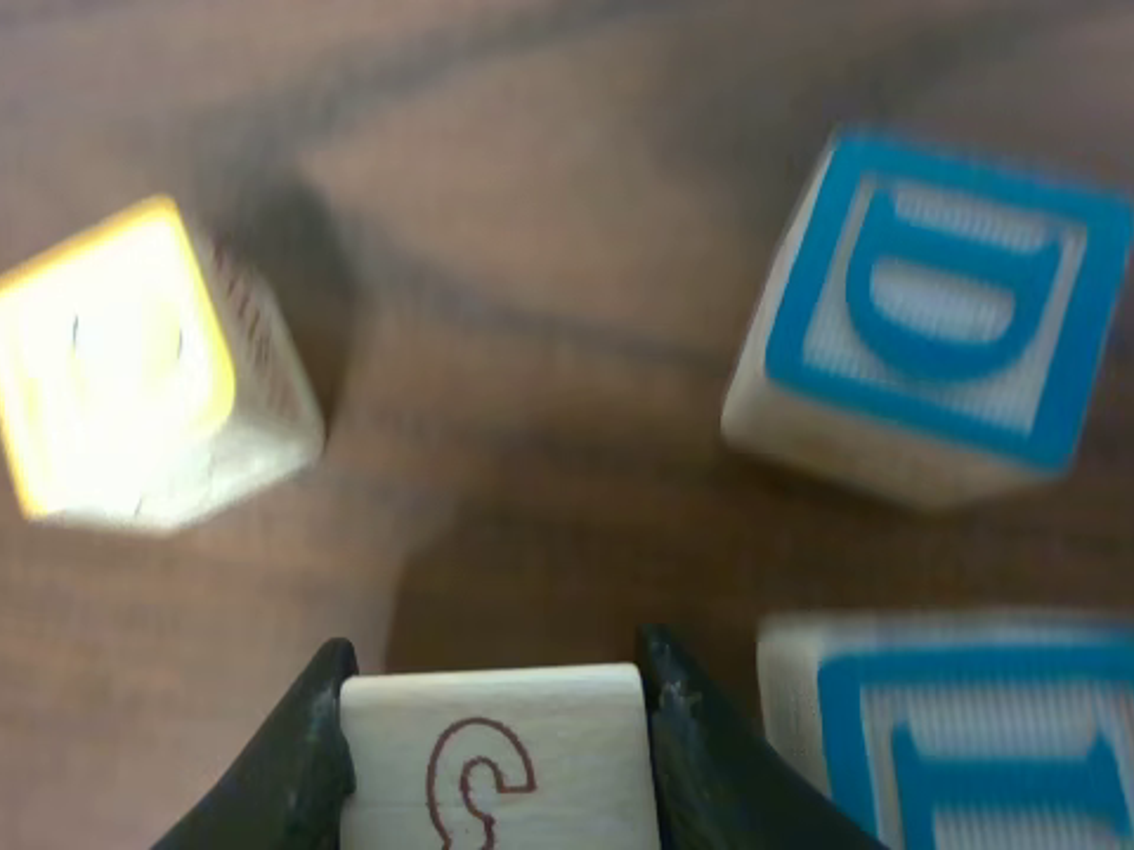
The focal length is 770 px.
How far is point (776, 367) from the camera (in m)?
0.08
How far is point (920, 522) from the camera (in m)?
0.10
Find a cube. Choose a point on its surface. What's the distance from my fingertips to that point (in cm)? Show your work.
Where the fingertips would meet: pixel (473, 702), depth ≈ 9.5 cm
Cube: pixel (915, 376), depth ≈ 7.5 cm
Ahead = object depth − fingertip depth = 7.5 − 9.5 = -2.0 cm
Right of the fingertips ≈ 4.4 cm
Down from the fingertips ≈ -3.9 cm
Straight-line distance = √(ahead² + right² + down²) = √((-2.0)² + 4.4² + (-3.9)²) = 6.2 cm
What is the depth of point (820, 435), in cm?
8.7
